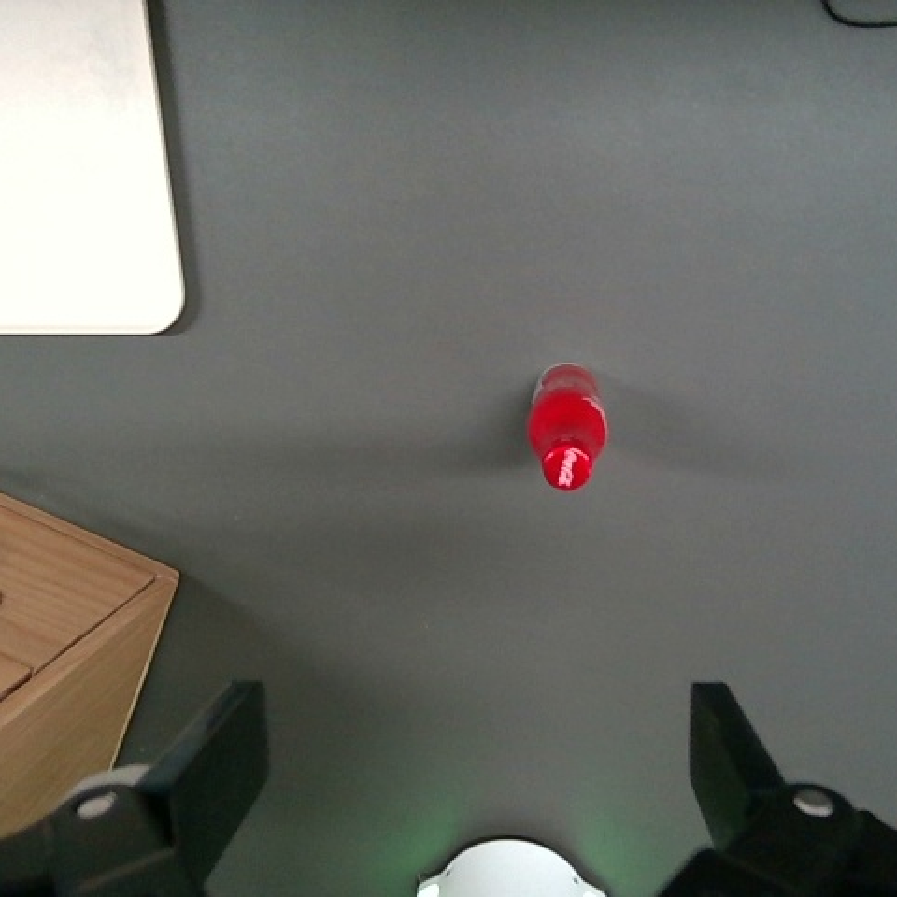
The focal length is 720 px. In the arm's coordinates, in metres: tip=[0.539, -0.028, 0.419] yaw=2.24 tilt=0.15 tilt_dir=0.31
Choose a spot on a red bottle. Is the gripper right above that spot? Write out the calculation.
Red bottle: at (567, 427)
Spot straight below the gripper: (533, 368)
Error right in the image ≈ 0.024 m
Error up in the image ≈ -0.011 m
Image right, in the arm's axes = (cos(yaw), sin(yaw)) = (cos(2.24), sin(2.24)) = (-0.620, 0.784)
Image up, in the arm's axes = (-sin(yaw), cos(yaw)) = (-0.784, -0.620)
Move = error right × image right + error up × image up = 0.024 × (-0.620, 0.784) + (-0.011) × (-0.784, -0.620) = (-0.006, 0.026) m
Goal = tip + move = (0.539, -0.028) + (-0.006, 0.026) = (0.533, -0.002) m
Length of the move = √((-0.006)² + 0.026²) = 0.027 m
Lined up (within 0.02 m)? 0.027 ≥ 0.02, so no
